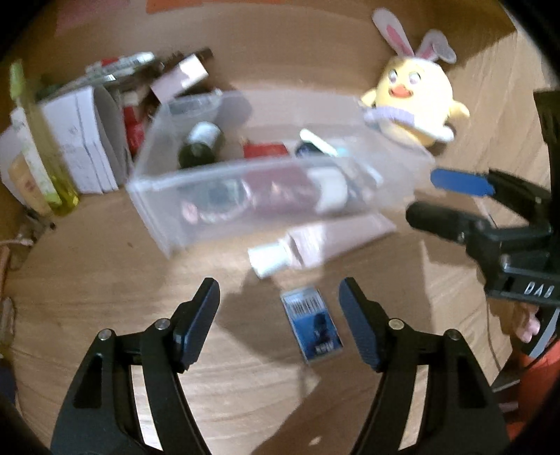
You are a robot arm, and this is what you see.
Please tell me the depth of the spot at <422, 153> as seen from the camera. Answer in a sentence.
The depth is 178 mm.
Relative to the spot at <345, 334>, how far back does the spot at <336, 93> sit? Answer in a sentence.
My estimate is 218 mm.
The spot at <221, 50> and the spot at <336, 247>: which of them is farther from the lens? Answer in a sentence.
The spot at <221, 50> is the more distant one.
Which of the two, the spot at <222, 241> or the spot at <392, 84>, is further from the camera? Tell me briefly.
The spot at <392, 84>.
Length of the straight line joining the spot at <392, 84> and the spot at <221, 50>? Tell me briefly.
Straight line: 288 mm.
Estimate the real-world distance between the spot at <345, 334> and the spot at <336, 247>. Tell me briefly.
~69 mm
